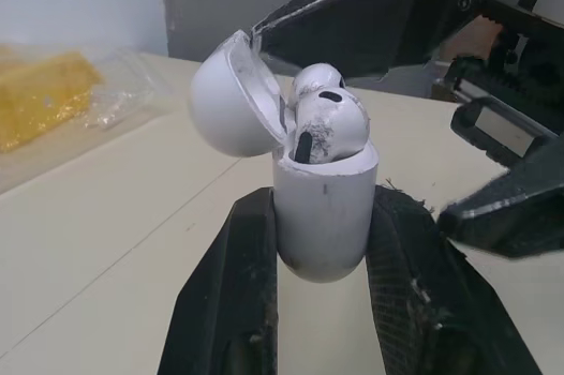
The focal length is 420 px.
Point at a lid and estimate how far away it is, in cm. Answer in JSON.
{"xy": [238, 109], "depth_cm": 7.2}
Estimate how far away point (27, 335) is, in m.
0.236
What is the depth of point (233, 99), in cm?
7.2
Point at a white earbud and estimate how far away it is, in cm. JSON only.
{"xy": [331, 119], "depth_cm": 7.5}
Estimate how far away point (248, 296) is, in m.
0.063
